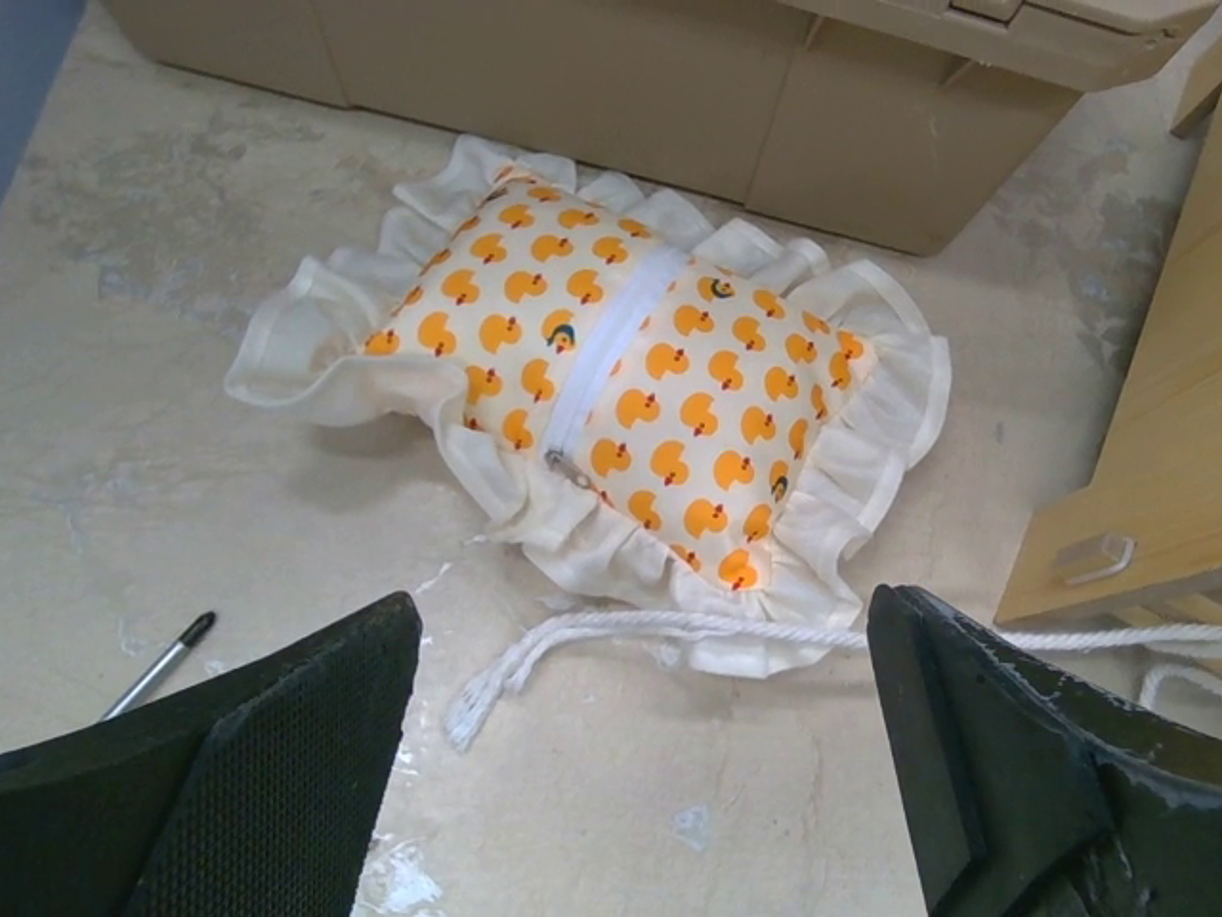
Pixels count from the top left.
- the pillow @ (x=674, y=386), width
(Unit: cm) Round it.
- 26 cm
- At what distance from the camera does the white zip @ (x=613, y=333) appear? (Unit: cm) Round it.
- 32 cm
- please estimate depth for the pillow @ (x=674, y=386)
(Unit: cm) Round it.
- 32 cm
